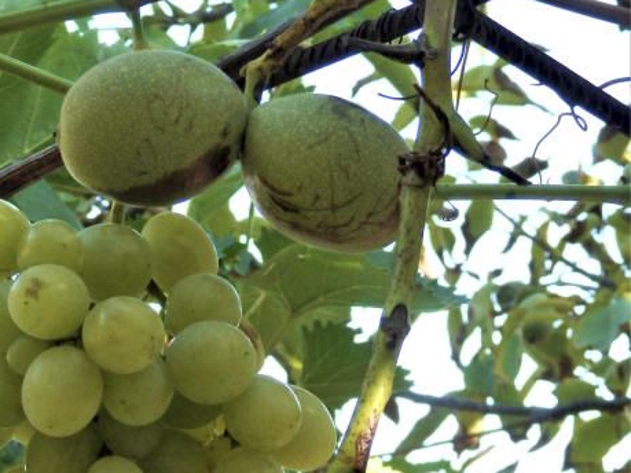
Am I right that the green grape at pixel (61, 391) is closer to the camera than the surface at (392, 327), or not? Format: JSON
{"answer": false}
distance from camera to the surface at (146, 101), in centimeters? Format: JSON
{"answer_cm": 45.9}
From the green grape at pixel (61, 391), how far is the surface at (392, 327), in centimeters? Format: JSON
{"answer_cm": 10.4}
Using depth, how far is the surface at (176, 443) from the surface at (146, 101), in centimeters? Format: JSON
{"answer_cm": 8.7}
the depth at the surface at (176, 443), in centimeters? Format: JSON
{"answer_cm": 46.4}
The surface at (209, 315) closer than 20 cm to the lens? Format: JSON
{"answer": false}
